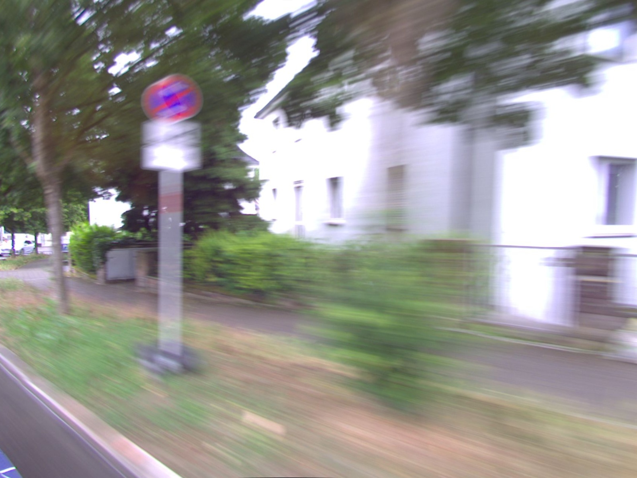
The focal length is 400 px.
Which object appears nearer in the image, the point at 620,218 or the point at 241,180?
the point at 620,218

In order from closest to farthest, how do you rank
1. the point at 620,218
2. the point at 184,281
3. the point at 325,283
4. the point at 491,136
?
1. the point at 491,136
2. the point at 325,283
3. the point at 620,218
4. the point at 184,281

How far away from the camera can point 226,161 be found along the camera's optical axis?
10.8 m

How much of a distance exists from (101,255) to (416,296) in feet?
36.8

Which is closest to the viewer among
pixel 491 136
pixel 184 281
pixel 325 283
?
pixel 491 136

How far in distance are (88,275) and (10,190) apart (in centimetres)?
441

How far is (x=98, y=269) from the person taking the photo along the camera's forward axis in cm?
1341

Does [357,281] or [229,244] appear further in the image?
[229,244]

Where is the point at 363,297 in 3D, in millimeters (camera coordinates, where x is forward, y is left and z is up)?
(7090, -783, -1004)

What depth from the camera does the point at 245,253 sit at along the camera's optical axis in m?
8.75

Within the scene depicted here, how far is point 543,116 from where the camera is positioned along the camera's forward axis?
4564mm

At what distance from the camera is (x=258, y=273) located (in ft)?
27.7

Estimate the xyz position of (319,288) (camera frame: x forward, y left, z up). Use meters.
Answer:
(7.70, 0.00, -0.93)

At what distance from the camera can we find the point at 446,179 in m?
7.68

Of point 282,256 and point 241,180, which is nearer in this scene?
point 282,256

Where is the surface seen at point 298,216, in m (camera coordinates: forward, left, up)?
(15.70, 0.83, 0.88)

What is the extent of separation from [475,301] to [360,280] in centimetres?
219

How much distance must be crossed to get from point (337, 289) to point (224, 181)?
15.4ft

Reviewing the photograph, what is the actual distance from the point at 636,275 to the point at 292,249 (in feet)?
17.4

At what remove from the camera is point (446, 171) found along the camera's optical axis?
7633mm

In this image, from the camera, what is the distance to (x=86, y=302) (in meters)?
8.97

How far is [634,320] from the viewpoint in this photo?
15.4 feet

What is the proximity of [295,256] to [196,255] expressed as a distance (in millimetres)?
3324
